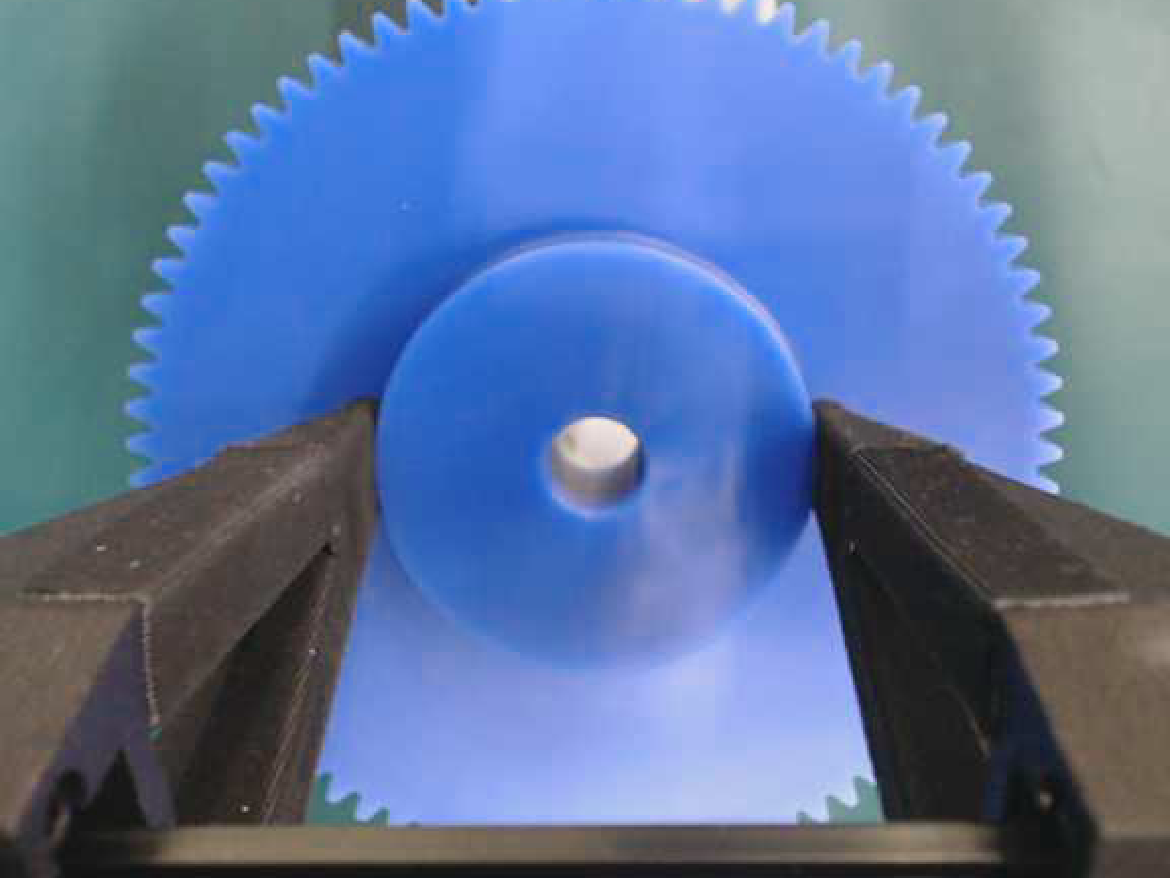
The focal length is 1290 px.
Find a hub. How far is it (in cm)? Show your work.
Location: (612, 517)
Opposite edges: (378, 450), (811, 450)
Span in pixels = 811 - 378 = 433 px
Real span ≈ 5.2 cm
Distance from the camera = focal length · real span / span in pixels = 1290 · 5.2 / 433 = 15.5 cm
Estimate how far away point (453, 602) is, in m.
0.16
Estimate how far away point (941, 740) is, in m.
0.12
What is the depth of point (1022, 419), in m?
0.17
